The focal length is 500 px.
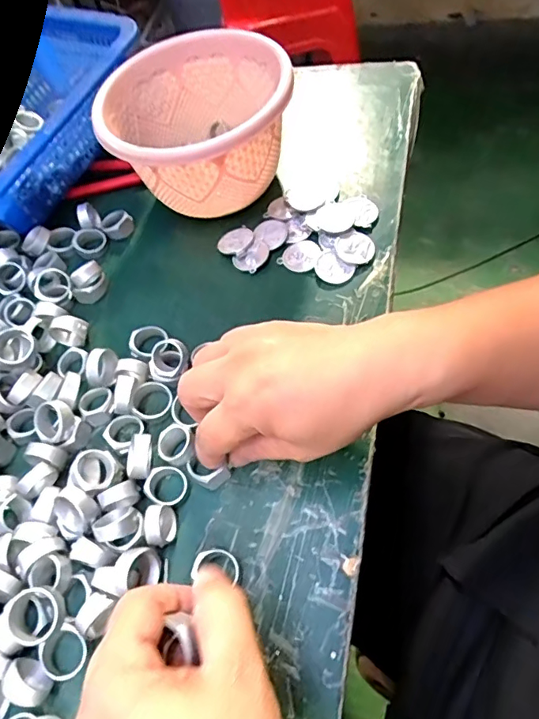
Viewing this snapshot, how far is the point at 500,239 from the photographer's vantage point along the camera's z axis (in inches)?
52.15

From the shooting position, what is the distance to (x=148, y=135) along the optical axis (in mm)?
419

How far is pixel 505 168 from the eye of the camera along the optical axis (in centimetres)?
141.0

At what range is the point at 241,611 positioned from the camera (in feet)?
0.673

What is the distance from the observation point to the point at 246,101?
1.362 ft

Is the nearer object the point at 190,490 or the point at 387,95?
the point at 190,490

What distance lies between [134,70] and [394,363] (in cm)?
31.9

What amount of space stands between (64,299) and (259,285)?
0.153 meters

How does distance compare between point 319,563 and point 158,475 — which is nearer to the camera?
point 319,563

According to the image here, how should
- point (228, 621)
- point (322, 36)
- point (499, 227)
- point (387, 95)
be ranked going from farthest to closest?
1. point (499, 227)
2. point (322, 36)
3. point (387, 95)
4. point (228, 621)

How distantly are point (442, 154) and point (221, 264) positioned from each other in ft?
4.088

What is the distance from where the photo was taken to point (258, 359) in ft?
0.813

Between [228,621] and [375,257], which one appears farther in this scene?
[375,257]

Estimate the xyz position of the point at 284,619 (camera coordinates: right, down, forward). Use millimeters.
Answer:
(8, 134, 257)

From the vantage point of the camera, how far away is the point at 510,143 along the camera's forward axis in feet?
4.959

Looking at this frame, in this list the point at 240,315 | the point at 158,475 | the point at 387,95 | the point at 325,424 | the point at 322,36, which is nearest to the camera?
the point at 325,424

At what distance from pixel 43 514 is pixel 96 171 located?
309 millimetres

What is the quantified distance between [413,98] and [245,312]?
26.2 cm

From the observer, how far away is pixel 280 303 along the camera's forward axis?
362 millimetres

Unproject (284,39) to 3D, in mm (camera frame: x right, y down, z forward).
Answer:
(30, -652, 1016)

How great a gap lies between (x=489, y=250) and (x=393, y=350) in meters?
1.152

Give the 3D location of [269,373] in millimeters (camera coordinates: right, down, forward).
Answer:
(0, 7, 241)

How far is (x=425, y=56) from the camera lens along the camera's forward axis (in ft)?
5.141
